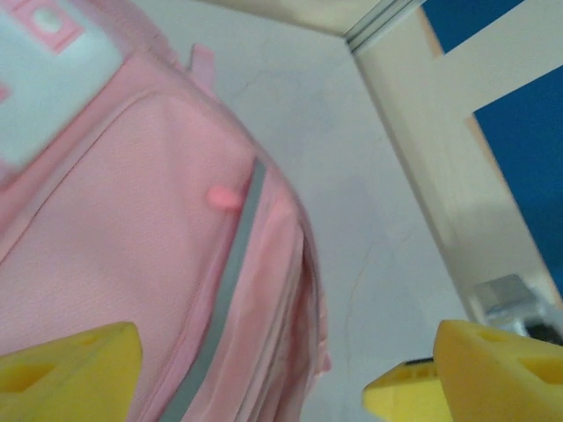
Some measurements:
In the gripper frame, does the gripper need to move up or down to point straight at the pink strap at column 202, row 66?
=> For pointing at the pink strap at column 202, row 66, the required vertical shift in the gripper's frame is up.
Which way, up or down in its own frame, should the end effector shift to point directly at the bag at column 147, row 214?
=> For pointing at the bag at column 147, row 214, the required vertical shift in the gripper's own frame is down.
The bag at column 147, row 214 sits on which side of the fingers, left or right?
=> To grasp the bag at column 147, row 214, the jaws have to slide left.
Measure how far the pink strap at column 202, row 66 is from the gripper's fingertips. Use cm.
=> The straight-line distance between the gripper tips and the pink strap at column 202, row 66 is 36.8 centimetres.
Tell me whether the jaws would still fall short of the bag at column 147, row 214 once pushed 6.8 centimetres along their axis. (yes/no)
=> yes
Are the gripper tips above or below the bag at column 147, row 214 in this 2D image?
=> The gripper tips appear below the bag at column 147, row 214 in the 2D image.
